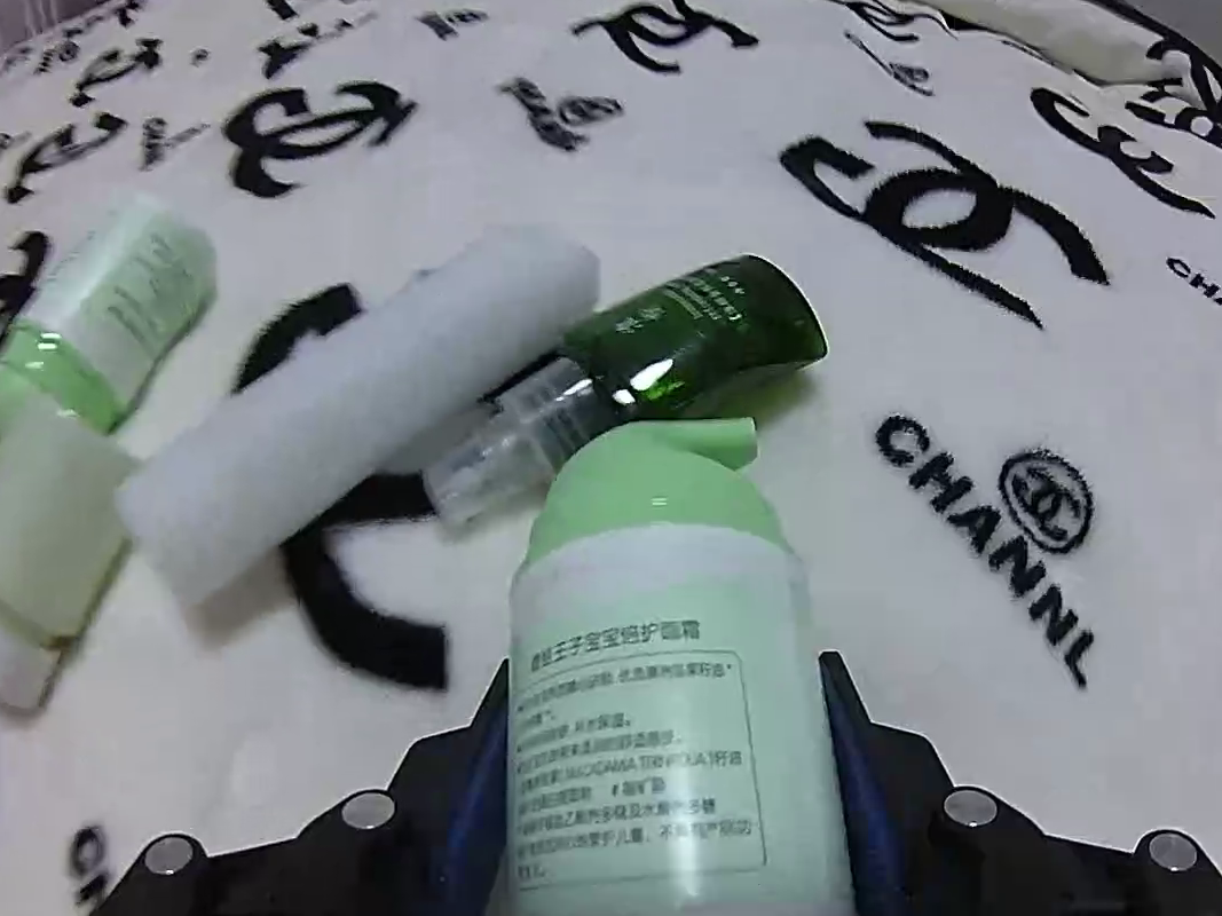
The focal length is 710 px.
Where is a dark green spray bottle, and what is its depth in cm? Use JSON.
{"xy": [667, 360], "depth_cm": 13.6}
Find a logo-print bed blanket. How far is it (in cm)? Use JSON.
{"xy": [1182, 421], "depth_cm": 16.2}
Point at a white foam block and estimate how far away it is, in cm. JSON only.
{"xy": [357, 411], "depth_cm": 13.2}
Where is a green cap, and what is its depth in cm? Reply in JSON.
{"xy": [655, 490], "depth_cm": 10.3}
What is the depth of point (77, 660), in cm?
11.3
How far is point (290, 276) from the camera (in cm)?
18.1
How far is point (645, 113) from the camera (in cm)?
24.5
